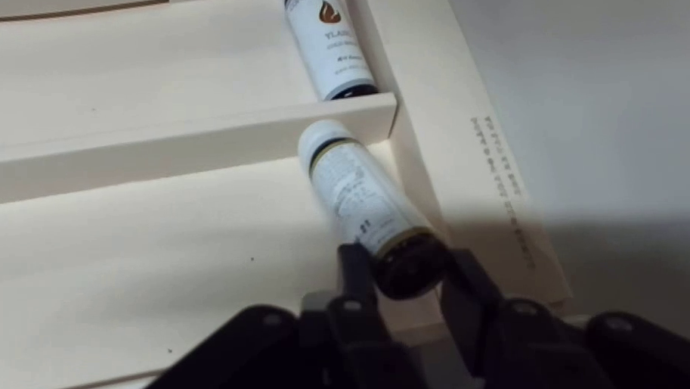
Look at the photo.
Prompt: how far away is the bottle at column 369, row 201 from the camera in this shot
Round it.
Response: 0.18 metres

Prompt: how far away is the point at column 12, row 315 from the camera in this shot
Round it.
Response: 0.19 metres

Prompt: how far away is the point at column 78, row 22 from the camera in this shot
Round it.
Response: 0.24 metres

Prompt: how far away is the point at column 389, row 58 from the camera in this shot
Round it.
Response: 0.23 metres

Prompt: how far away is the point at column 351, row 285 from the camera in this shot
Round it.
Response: 0.14 metres

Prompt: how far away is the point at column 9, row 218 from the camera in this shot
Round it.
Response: 0.20 metres

